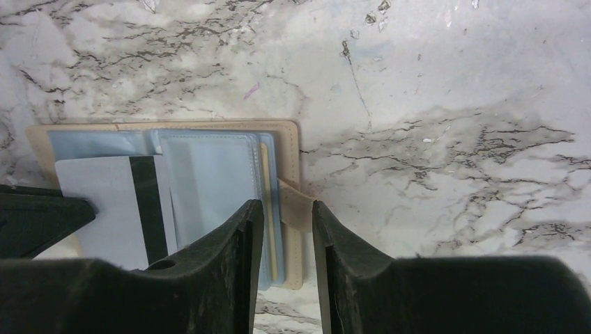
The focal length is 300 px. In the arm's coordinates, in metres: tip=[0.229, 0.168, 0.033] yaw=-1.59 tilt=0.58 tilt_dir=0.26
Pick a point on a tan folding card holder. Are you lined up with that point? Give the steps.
Tan folding card holder: pixel (296, 202)
Where the gripper would land: (293, 192)
Gap right in the image ≈ 0.001 m
Gap up in the image ≈ -0.005 m
Image right, in the arm's axes = (cos(yaw), sin(yaw)) = (cos(-1.59), sin(-1.59)) = (-0.019, -1.000)
Image up, in the arm's axes = (-sin(yaw), cos(yaw)) = (1.000, -0.019)
Move = gap right × image right + gap up × image up = 0.001 × (-0.019, -1.000) + (-0.005) × (1.000, -0.019) = (-0.005, -0.001) m
Goal = tip + move = (0.229, 0.168) + (-0.005, -0.001) = (0.224, 0.167) m
Length of the move = √((-0.005)² + (-0.001)²) = 0.005 m
Lined up (within 0.02 m)? 0.005 < 0.02, so yes
